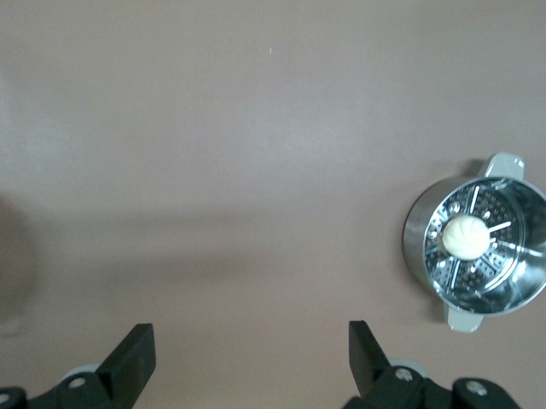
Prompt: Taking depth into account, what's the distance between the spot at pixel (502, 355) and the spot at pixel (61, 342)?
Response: 83 cm

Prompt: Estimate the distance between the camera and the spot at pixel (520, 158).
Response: 56 cm

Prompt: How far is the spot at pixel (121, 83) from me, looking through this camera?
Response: 56 cm

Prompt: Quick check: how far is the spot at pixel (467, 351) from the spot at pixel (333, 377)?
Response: 26 cm

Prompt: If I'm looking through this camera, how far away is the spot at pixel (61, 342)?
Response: 59 cm

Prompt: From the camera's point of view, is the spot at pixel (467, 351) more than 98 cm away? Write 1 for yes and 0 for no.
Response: 0

